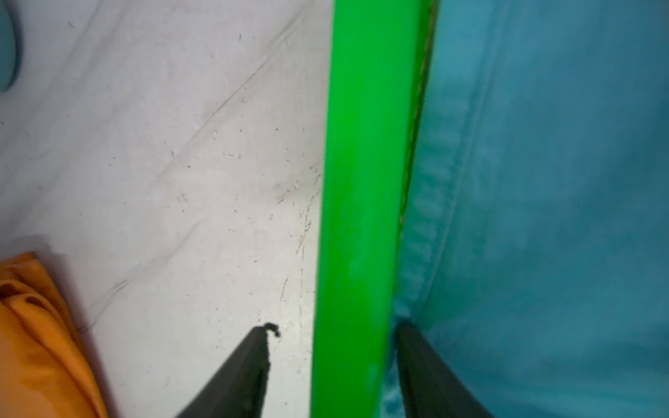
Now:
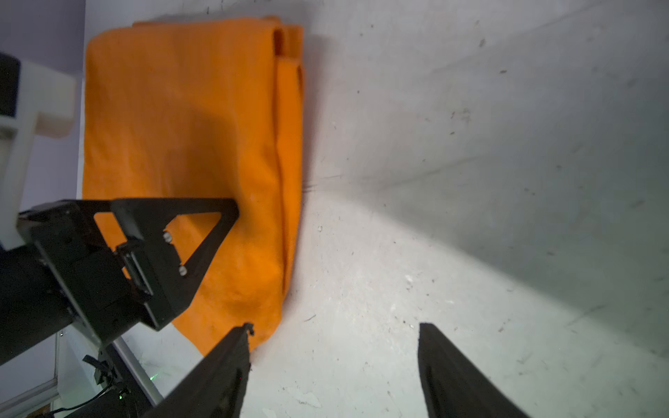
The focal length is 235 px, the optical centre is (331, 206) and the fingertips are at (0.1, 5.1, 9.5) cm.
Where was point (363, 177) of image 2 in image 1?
[152, 259]
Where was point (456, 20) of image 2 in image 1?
[155, 143]
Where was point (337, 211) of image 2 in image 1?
[148, 291]
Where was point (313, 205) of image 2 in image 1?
[131, 294]
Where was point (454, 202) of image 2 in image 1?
[203, 252]
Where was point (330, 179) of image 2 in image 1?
[134, 270]
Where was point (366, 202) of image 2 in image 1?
[161, 276]
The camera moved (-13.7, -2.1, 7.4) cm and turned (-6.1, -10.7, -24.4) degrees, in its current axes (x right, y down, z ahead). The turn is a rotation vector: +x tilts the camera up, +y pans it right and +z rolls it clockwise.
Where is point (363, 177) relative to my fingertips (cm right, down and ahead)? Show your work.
Match in image 1: (152, 259)
Lens distortion: small
Corrected for the turn = (152, 259) rotated by (6.1, 10.7, 24.4) degrees = (213, 169)
Parallax in x = 213 - 363 = -150 px
Pixels from centre = 213 - 331 = -118 px
Depth = (focal length × move right - pixels from centre × move ahead) / parallax = (235 × (-13.7) - (-118) × 7.4) / (-150) = (-3219.5 - (-873.2)) / (-150) = -2346.3 / (-150) = 15.6 cm
Right of the camera = (x - centre x) × depth / focal length = (363 - 331) × 15.6 / 235 = 2.1 cm
Down from the camera = (y - centre y) × depth / focal length = (177 - 206) × 15.6 / 235 = -1.9 cm
Offset = (right, down, depth) - fingertips = (2.1, -1.9, 15.6) - (0.1, 5.1, 9.5) = (2.0, -7.0, 6.1) cm
Would the fingertips close on that exact spot? no
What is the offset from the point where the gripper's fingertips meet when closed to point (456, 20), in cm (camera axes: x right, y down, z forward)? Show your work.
Match in image 1: (155, 143)
Lens distortion: small
Corrected for the turn = (155, 143) rotated by (6.1, 10.7, 24.4) degrees = (251, 68)
Parallax in x = 251 - 456 = -205 px
Pixels from centre = 251 - 331 = -80 px
Depth = (focal length × move right - pixels from centre × move ahead) / parallax = (235 × (-13.7) - (-80) × 7.4) / (-205) = (-3219.5 - (-592)) / (-205) = -2627.5 / (-205) = 12.8 cm
Right of the camera ≈ 6.9 cm
Down from the camera ≈ -9.5 cm
Offset = (right, down, depth) - fingertips = (6.9, -9.5, 12.8) - (0.1, 5.1, 9.5) = (6.8, -14.6, 3.3) cm
Would the fingertips close on that exact spot? no
